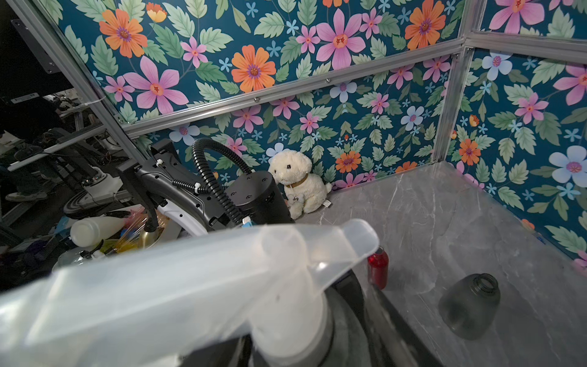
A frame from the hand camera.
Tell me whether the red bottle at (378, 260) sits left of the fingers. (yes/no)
no

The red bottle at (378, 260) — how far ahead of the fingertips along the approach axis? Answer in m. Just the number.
0.274

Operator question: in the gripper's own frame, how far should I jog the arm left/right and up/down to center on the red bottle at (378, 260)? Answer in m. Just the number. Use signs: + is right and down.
0.164, 0.268

